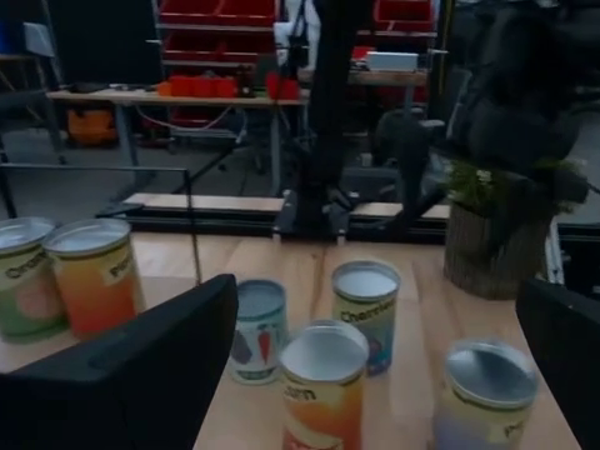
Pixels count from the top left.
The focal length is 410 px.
**Distance between end-effector fingertips and the white-topped can near [490, 385]?**
roughly 21.7 cm

**Distance between end-effector fingertips and the blue-grey-topped can near [260, 335]?**
roughly 29.5 cm

**Distance between end-effector fingertips and the orange can near [90, 250]?**
roughly 32.8 cm

